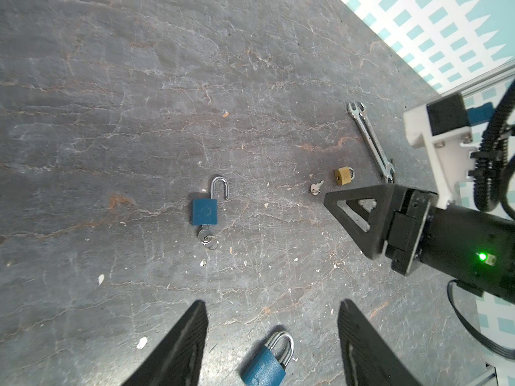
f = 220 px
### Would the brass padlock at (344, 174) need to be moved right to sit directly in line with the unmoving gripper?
No.

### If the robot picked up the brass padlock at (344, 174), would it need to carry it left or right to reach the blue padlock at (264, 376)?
left

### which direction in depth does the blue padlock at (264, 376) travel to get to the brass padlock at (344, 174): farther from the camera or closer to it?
farther

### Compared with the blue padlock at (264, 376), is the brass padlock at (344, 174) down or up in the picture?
up

